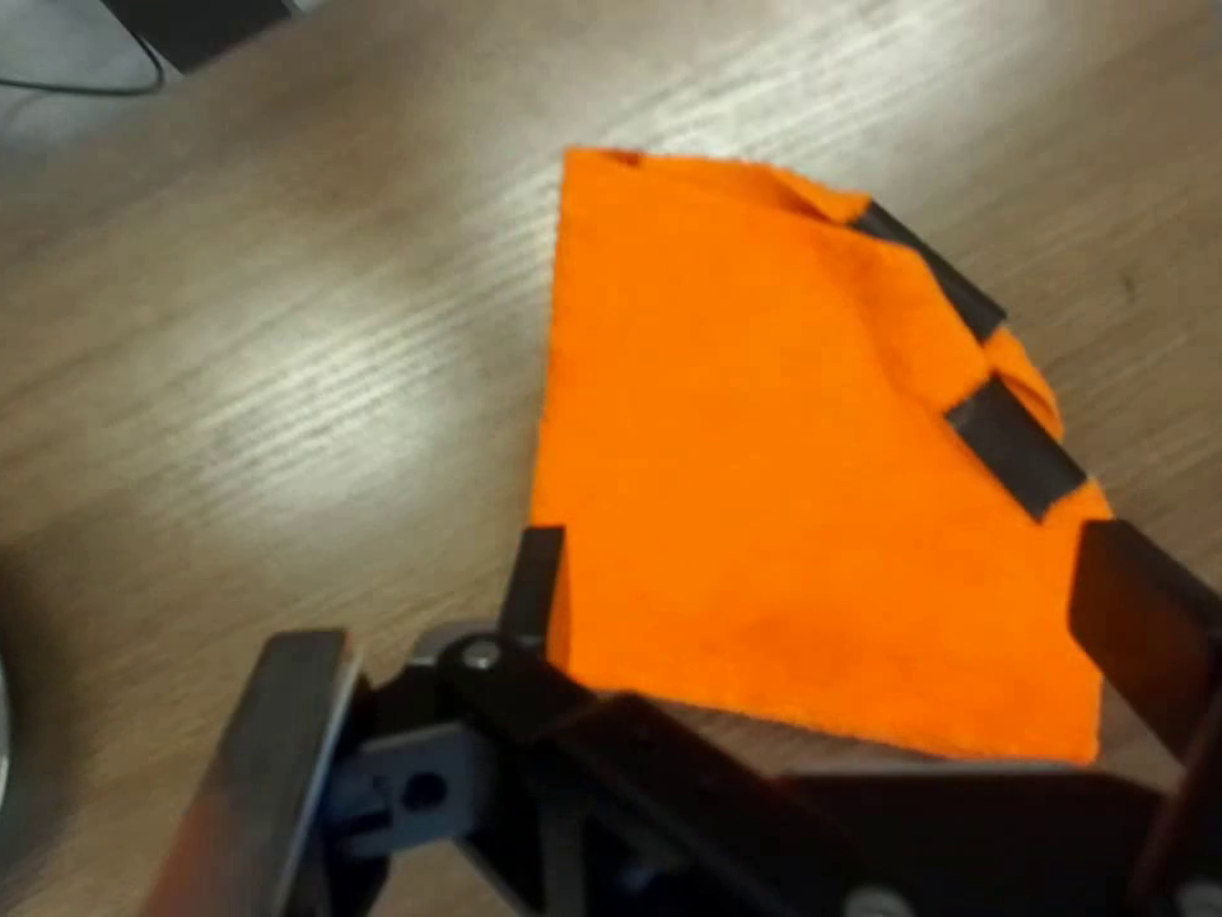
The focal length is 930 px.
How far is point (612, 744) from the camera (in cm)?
9.1
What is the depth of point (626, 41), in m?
0.293
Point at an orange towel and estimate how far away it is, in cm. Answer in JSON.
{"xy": [760, 460], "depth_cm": 27.1}
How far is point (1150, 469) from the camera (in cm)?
27.4
